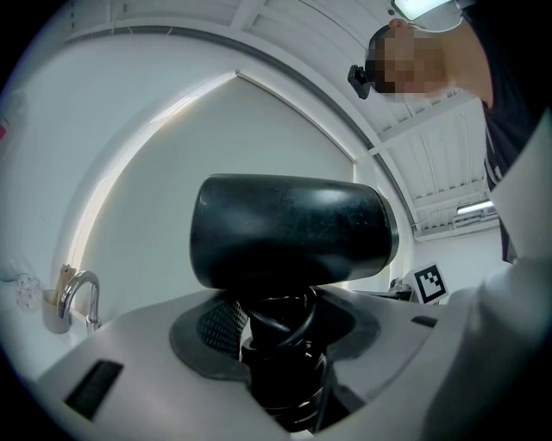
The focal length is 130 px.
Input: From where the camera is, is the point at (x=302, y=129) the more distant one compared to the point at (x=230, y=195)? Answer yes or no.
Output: yes
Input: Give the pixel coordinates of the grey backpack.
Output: grey backpack not found
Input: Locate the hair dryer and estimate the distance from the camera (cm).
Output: (x=290, y=242), 7 cm
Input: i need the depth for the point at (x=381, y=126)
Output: around 118 cm
